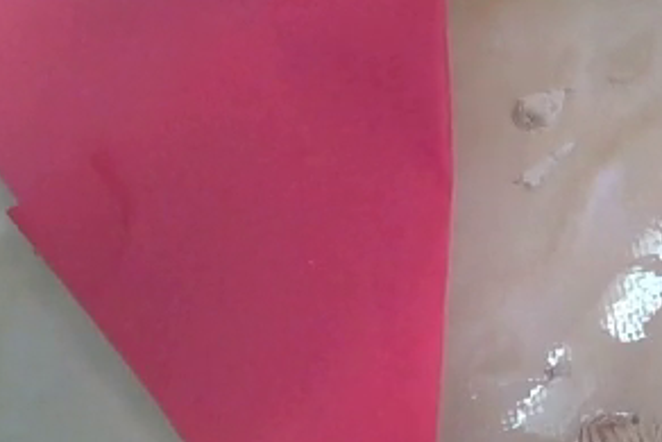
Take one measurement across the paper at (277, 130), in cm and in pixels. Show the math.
Real size ≈ 7.5 cm
Endpoints: (60, 274), (442, 22)
Apparent size = √((442 - 60)² + (274 - 22)²) = 458 px
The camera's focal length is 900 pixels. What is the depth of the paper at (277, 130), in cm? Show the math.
Distance from the camera = focal length × real size / apparent size = 900 × 7.5 / 458 = 14.7 cm
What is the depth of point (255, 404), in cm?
13.8
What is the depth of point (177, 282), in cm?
14.3
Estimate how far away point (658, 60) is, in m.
0.149
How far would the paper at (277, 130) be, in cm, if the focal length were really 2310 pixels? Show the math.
Distance from the camera = focal length × real size / apparent size = 2310 × 7.5 / 458 = 37.8 cm
